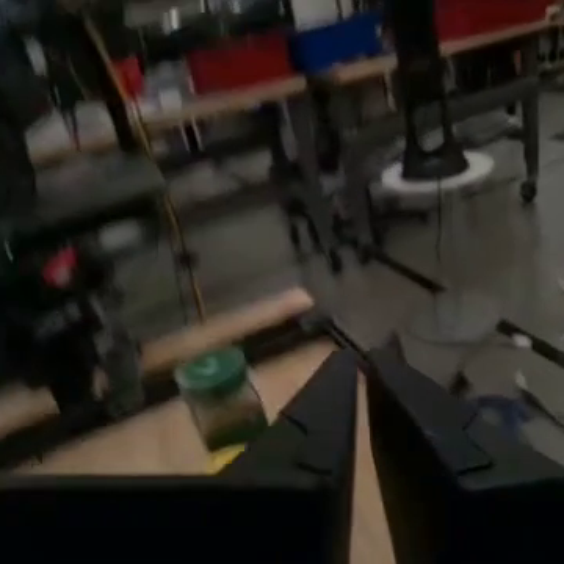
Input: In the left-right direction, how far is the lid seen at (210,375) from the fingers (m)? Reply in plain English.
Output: The lateral shift required before the jaws line up with the lid seen at (210,375) is 0.074 meters to the left.
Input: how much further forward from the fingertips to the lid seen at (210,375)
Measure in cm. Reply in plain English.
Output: The axial distance from the jaws to the lid seen at (210,375) is 18.1 centimeters.
